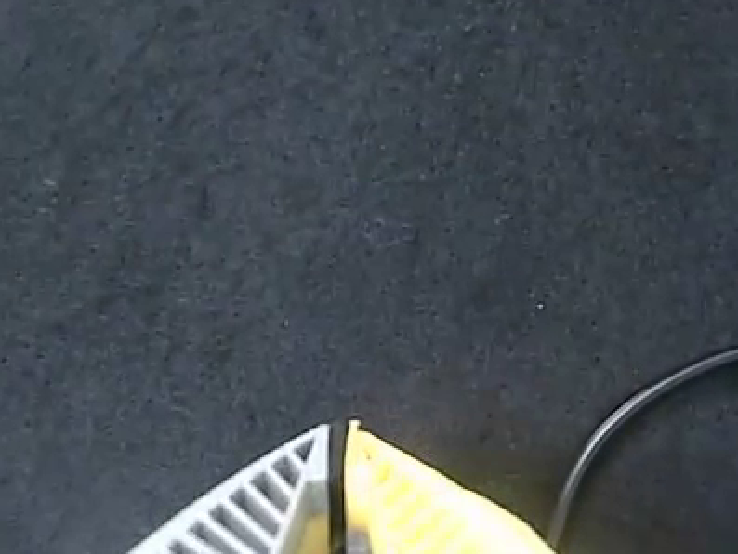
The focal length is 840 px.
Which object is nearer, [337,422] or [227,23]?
[337,422]

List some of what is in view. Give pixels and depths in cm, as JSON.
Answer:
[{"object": "desk", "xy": [88, 110], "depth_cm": 17.6}]

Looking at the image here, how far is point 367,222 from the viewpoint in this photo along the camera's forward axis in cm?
16.3

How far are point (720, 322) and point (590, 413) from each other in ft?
0.095

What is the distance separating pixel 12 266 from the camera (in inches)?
6.58

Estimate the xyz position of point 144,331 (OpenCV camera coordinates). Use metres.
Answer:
(-0.043, 0.010, 0.161)

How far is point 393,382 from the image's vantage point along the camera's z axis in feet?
0.503

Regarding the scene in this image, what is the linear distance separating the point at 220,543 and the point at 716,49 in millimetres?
133

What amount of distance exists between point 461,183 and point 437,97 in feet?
0.061

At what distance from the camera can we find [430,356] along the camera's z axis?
15.4 cm

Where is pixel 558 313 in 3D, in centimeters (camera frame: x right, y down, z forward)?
(3.5, 0.7, 15.5)

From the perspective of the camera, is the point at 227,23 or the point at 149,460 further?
the point at 227,23

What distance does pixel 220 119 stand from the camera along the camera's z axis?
172 millimetres

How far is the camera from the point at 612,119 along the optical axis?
6.49 inches

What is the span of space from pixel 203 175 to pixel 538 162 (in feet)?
0.215

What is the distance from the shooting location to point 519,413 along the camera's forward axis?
15.0 centimetres

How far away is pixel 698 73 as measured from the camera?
16.6cm

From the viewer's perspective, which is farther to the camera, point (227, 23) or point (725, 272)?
point (227, 23)
